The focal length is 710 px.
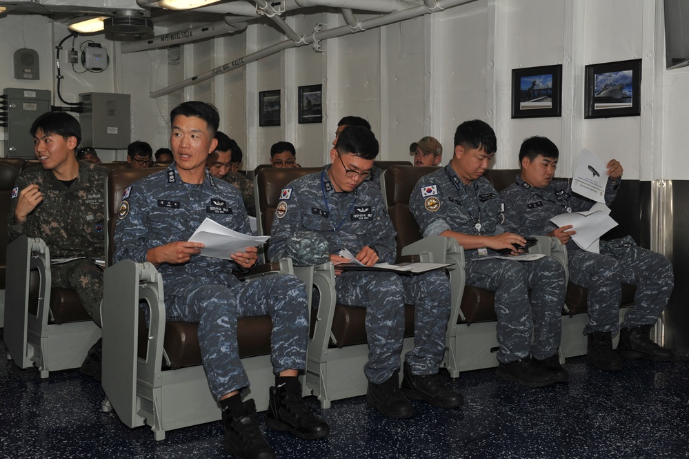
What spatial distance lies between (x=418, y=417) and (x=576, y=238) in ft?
5.41

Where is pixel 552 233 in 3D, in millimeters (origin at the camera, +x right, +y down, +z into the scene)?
(1183, 24, 4023)

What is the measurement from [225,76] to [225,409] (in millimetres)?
6988

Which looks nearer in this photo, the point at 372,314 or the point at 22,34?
the point at 372,314

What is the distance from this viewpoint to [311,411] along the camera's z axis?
2775 millimetres

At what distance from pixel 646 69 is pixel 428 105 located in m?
2.03

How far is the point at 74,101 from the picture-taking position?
9297mm

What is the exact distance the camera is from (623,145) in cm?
474

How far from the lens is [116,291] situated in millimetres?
2826

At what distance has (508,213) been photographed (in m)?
4.14

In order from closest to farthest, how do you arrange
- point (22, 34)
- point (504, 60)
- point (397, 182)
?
point (397, 182)
point (504, 60)
point (22, 34)

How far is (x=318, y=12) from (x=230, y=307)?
17.8ft

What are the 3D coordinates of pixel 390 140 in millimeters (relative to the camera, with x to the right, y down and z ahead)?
(431, -843, 6715)

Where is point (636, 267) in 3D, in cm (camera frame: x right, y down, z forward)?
(171, 22, 414)

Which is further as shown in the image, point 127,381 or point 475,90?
point 475,90

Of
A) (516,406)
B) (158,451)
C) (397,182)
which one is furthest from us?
(397,182)

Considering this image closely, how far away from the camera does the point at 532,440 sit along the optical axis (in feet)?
9.07

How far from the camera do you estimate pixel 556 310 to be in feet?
12.0

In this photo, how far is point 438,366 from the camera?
10.6 feet

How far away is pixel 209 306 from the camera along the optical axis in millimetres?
2588

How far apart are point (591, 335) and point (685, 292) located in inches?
31.9

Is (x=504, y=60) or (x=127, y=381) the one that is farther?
(x=504, y=60)

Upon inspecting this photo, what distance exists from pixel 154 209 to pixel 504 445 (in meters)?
1.66
